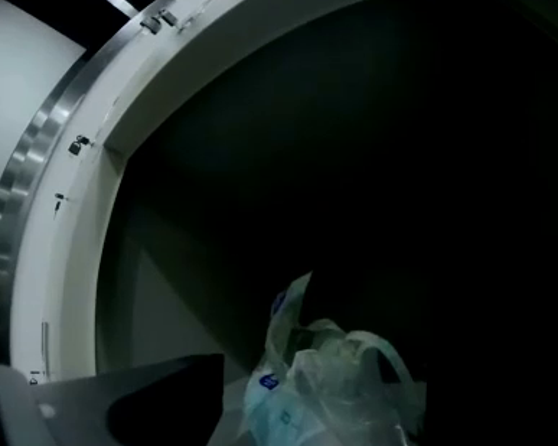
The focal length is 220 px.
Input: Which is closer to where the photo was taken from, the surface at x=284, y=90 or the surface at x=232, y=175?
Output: The surface at x=284, y=90
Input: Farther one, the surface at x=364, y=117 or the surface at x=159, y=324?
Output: The surface at x=159, y=324
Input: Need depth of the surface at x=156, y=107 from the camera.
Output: 5.3 in
